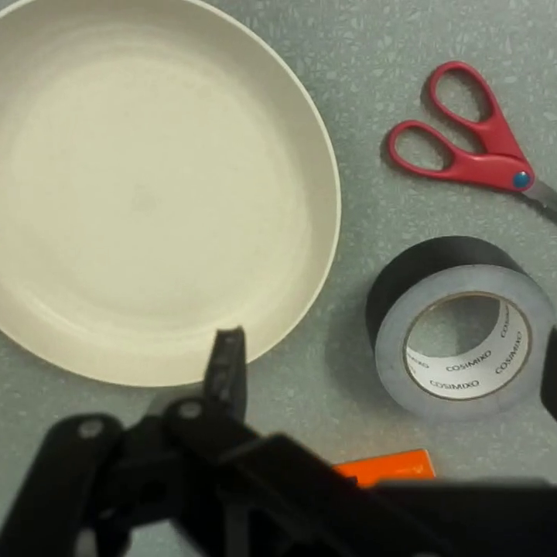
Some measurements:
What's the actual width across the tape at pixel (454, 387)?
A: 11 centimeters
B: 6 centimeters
A
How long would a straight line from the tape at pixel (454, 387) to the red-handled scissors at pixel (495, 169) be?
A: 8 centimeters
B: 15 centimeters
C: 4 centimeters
B
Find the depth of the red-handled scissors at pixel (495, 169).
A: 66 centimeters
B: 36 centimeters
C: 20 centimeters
B
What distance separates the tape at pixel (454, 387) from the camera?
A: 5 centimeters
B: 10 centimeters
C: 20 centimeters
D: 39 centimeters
D
